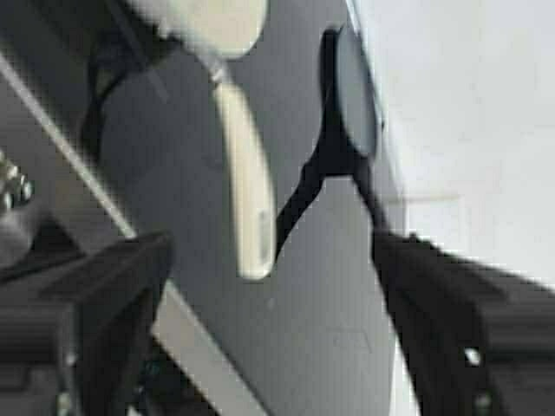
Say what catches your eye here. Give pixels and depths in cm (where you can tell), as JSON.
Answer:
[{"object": "handle", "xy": [245, 196]}, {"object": "pan bowl", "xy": [212, 22], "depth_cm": 34.4}]

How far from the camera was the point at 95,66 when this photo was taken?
0.267 m

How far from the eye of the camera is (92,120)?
0.259 meters

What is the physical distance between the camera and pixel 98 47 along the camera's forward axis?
27.1 cm

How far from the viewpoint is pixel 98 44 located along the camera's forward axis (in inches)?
10.69

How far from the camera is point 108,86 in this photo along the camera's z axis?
272 mm

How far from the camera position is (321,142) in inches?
21.86
